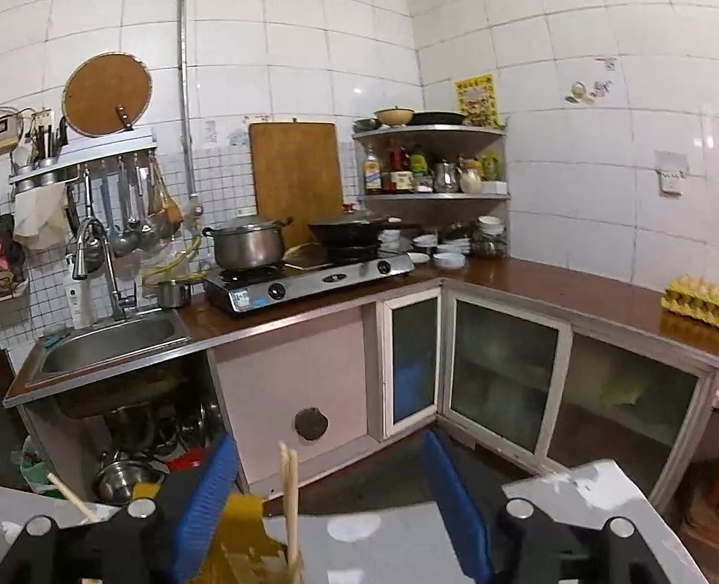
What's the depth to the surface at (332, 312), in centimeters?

Roughly 114.9 cm

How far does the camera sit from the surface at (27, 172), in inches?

Roughly 34.3 in

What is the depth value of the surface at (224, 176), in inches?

Roughly 56.1 in

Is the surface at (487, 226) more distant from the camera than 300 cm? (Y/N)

N

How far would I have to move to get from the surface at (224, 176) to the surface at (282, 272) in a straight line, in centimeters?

Roughly 55.7 cm

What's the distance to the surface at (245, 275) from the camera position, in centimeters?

Roughly 121.2 cm

